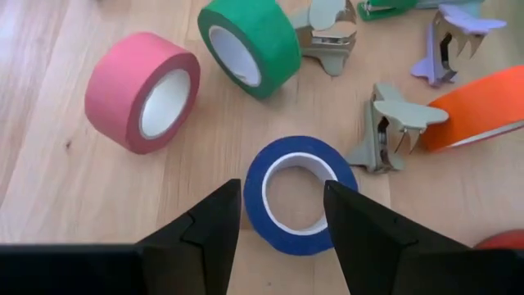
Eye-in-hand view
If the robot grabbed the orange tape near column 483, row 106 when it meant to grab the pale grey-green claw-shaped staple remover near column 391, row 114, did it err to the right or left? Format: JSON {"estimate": "right"}
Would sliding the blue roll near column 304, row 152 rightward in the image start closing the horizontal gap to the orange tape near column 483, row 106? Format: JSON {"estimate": "yes"}
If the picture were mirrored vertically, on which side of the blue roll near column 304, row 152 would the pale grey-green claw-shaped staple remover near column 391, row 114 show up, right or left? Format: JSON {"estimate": "right"}
